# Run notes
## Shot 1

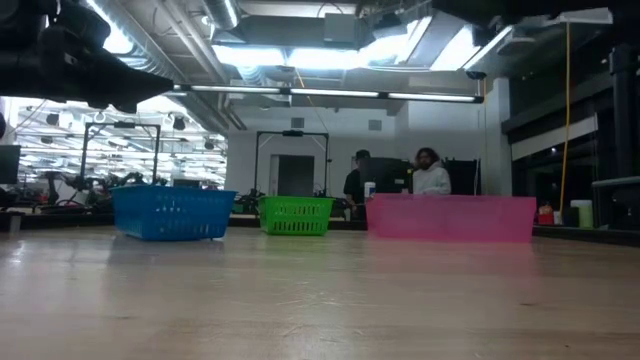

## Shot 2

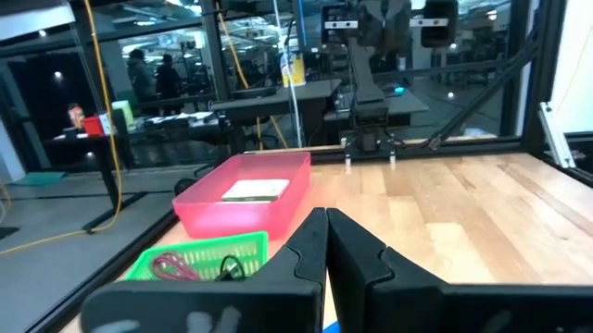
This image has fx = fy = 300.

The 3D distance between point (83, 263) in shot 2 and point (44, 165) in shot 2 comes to 296.1 centimeters.
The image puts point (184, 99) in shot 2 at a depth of 337.3 centimeters.
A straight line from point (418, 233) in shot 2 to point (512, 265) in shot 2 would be 11.6 centimeters long.
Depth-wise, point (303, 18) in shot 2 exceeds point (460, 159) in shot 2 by 23.1 centimeters.
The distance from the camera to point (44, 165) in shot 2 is 404.5 centimeters.
